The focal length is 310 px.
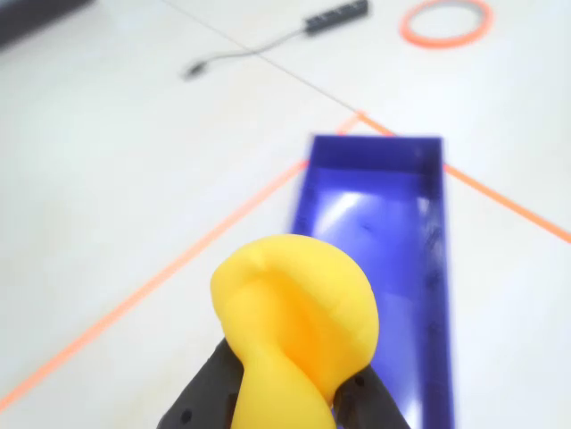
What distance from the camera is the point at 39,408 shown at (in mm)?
276

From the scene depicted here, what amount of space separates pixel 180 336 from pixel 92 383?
0.284 feet

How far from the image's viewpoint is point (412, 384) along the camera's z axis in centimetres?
21.8

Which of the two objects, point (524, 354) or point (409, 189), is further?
point (409, 189)

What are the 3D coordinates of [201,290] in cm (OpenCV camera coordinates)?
(-6.0, 5.6, 31.0)

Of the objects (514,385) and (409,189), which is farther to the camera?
(409,189)

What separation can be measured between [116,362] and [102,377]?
0.016 meters

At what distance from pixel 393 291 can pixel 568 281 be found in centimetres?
13.0

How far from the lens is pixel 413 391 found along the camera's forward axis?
0.708 feet

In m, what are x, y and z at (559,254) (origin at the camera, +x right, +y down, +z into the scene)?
(0.247, 0.016, 0.252)

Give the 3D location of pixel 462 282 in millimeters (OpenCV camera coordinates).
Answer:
(167, 40, 258)

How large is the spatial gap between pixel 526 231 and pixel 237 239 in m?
0.266

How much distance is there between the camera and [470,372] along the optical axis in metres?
0.216

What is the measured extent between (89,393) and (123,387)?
3.3 centimetres

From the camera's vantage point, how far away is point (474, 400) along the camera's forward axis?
0.204m

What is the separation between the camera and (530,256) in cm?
25.8

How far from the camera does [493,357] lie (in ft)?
0.715

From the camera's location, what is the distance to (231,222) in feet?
1.128

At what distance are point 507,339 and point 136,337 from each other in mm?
306

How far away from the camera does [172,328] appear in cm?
29.3
